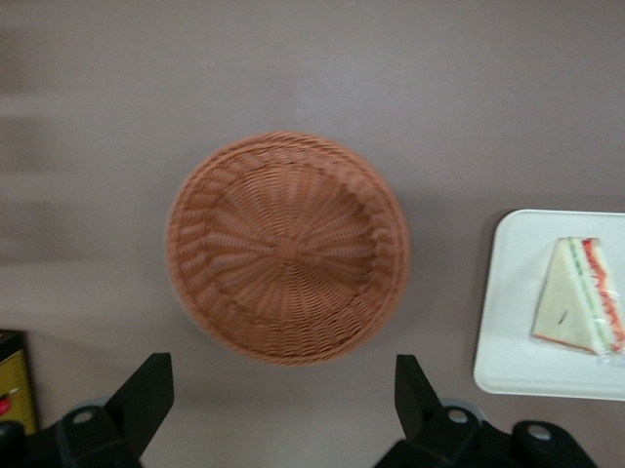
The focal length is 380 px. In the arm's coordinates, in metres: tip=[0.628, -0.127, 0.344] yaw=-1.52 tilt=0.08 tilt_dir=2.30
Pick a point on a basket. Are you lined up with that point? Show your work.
Basket: at (287, 248)
Going straight down, the gripper lands at: (320, 224)
Error right in the picture ≈ -0.043 m
Error up in the picture ≈ -0.033 m
Picture right, in the arm's axes = (cos(yaw), sin(yaw)) = (cos(-1.52), sin(-1.52)) = (0.051, -0.999)
Picture up, in the arm's axes = (-sin(yaw), cos(yaw)) = (0.999, 0.051)
Move = error right × picture right + error up × picture up = -0.043 × (0.051, -0.999) + (-0.033) × (0.999, 0.051) = (-0.035, 0.041) m
New position = tip + move = (0.628, -0.127) + (-0.035, 0.041) = (0.593, -0.086) m
Distance to move = √((-0.035)² + 0.041²) = 0.054 m
Lined up (within 0.02 m)? 0.054 ≥ 0.02, so no
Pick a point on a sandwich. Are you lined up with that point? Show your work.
Sandwich: at (577, 310)
Going straight down, the gripper lands at: (320, 224)
Error right in the picture ≈ 0.307 m
Error up in the picture ≈ -0.098 m
Picture right, in the arm's axes = (cos(yaw), sin(yaw)) = (cos(-1.52), sin(-1.52)) = (0.051, -0.999)
Picture up, in the arm's axes = (-sin(yaw), cos(yaw)) = (0.999, 0.051)
Move = error right × picture right + error up × picture up = 0.307 × (0.051, -0.999) + (-0.098) × (0.999, 0.051) = (-0.082, -0.312) m
New position = tip + move = (0.628, -0.127) + (-0.082, -0.312) = (0.546, -0.439) m
Distance to move = √((-0.082)² + (-0.312)²) = 0.323 m
Lined up (within 0.02 m)? 0.323 ≥ 0.02, so no
